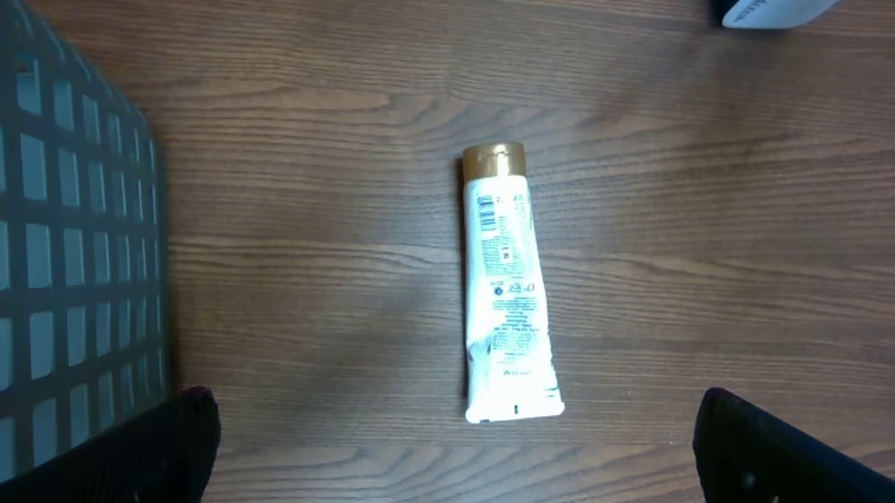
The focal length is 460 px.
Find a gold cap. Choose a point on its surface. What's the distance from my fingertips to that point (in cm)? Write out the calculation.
Where the fingertips would meet: pixel (444, 413), depth: about 9.5 cm
Gold cap: pixel (495, 159), depth: about 33.1 cm
Forward = object depth - fingertip depth = 33.1 - 9.5 = 23.6 cm
Right of the fingertips: about 3.5 cm
Down from the fingertips: about -10.1 cm
Straight-line distance = sqrt(forward^2 + right^2 + down^2) = sqrt(23.6^2 + 3.5^2 + (-10.1)^2) = 25.9 cm
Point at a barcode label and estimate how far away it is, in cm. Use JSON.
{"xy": [485, 203], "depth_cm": 33.0}
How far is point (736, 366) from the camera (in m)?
0.397
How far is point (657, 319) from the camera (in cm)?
38.9
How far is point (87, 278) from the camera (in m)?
0.214
